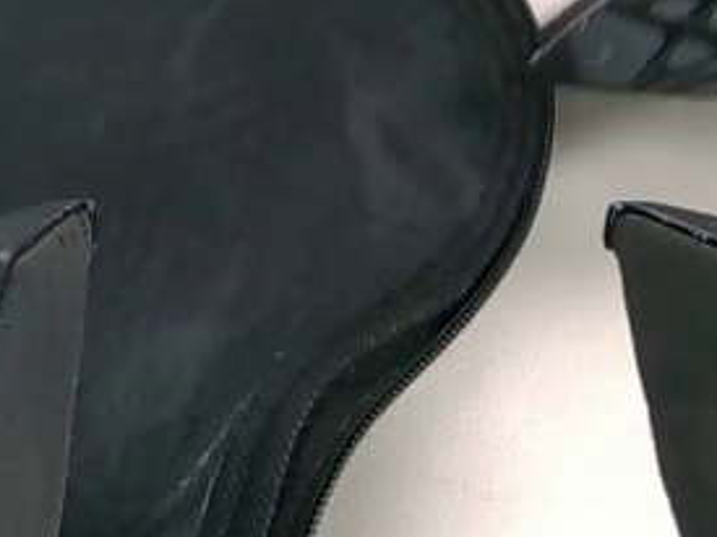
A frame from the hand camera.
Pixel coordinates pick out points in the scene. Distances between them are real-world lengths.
Euclidean distance point (x=288, y=256) to point (x=418, y=149): 40 millimeters
point (x=387, y=123) z distance from camera: 224 millimeters
camera range to point (x=22, y=254): 77 millimeters
foreground pick, point (x=50, y=275) vs point (x=507, y=465): point (x=50, y=275)
spatial distance point (x=22, y=254) to point (x=387, y=123): 153 millimeters
Euclidean distance point (x=507, y=465) to point (x=243, y=105): 91 millimeters
measured depth of point (x=418, y=149): 222 millimeters
